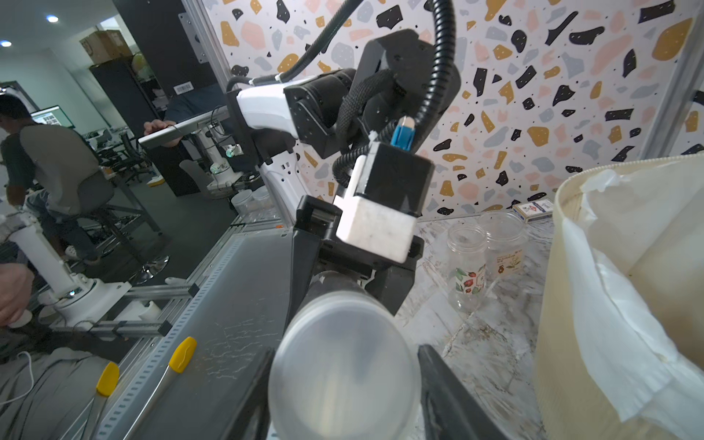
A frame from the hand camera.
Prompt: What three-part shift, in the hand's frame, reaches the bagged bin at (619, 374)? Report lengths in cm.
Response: The bagged bin at (619, 374) is 15.8 cm to the right, 5.2 cm down and 2.9 cm forward.

